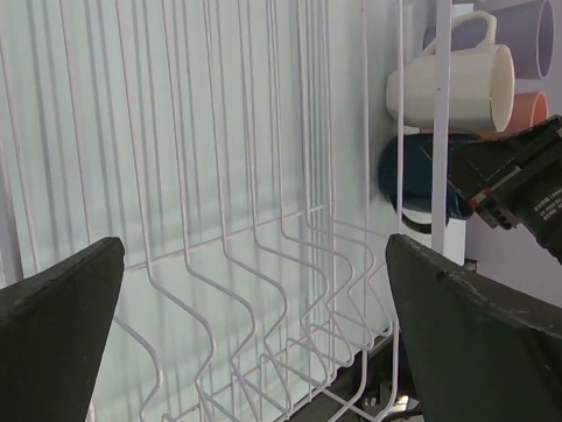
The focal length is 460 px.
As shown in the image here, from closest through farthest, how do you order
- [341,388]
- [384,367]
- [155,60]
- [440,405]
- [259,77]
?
[440,405], [155,60], [259,77], [341,388], [384,367]

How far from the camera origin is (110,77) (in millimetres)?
248

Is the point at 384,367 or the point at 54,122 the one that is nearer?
the point at 54,122

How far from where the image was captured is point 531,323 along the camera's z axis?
78mm

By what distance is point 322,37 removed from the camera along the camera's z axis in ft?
1.302

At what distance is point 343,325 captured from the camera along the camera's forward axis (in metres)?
0.482

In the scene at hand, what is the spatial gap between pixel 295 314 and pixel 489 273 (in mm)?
523

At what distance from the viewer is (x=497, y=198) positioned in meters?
0.382

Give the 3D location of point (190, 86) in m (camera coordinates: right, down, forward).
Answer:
(-0.059, -0.081, 0.293)

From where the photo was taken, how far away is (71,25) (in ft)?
0.745

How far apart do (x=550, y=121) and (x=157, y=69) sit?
12.30 inches

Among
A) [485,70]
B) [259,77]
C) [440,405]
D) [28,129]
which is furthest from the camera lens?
[485,70]

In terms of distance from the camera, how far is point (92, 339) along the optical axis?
4.83 inches

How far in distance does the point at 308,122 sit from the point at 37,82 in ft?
0.753

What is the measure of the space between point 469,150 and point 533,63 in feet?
0.517

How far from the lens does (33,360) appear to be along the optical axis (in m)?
0.091

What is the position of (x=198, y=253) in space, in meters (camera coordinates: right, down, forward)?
(-0.057, 0.029, 0.316)

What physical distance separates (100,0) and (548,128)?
0.346 metres

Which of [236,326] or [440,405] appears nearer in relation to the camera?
[440,405]

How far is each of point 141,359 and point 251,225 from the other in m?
0.125

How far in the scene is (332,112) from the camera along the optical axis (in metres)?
0.422

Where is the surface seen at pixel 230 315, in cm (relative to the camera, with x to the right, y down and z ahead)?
(-3.9, 7.9, 34.9)

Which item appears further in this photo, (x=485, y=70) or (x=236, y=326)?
(x=485, y=70)
